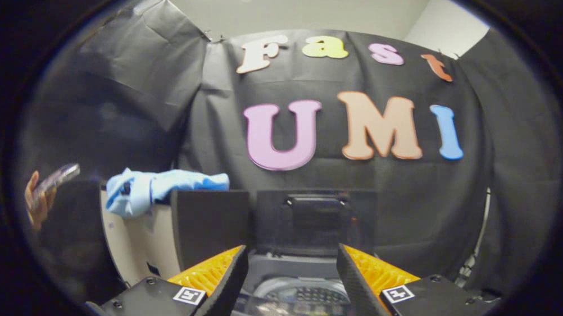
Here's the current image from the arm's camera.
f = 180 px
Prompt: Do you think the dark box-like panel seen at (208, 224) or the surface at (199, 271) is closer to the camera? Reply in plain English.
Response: Of the dark box-like panel seen at (208, 224) and the surface at (199, 271), the camera is closer to the surface at (199, 271).

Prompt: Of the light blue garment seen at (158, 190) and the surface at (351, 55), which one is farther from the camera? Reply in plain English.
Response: Of the surface at (351, 55) and the light blue garment seen at (158, 190), the one farther from the camera is the surface at (351, 55).

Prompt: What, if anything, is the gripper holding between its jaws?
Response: The gripper is not holding anything.

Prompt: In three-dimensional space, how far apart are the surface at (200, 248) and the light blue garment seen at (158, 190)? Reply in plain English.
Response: A straight line from the surface at (200, 248) to the light blue garment seen at (158, 190) would be 0.145 meters long.

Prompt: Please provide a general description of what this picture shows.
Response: A fisheye view from a gripper with two yellow-orange jaws shows a black backdrop decorated with colourful letters, with a light blue cloth lying over a pale surface on the left.

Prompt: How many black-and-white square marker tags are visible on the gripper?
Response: Two tags.

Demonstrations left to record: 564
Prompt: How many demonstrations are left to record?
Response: There are 564 demonstrations left to record.

